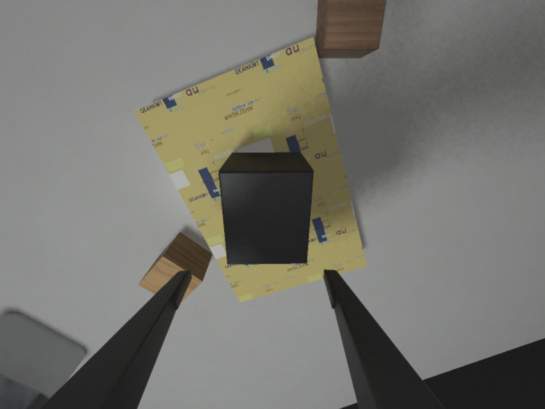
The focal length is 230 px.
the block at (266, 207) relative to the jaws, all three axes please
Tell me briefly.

Should be 5 millimetres right, 34 millimetres up and 11 millimetres forward.

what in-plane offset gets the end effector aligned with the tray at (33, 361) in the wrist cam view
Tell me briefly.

229 millimetres left and 151 millimetres down.

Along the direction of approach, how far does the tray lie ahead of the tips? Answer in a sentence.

I'd say 43 millimetres.

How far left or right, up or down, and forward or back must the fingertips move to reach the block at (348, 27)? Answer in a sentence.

It needs 50 millimetres right, 121 millimetres up and 57 millimetres forward.

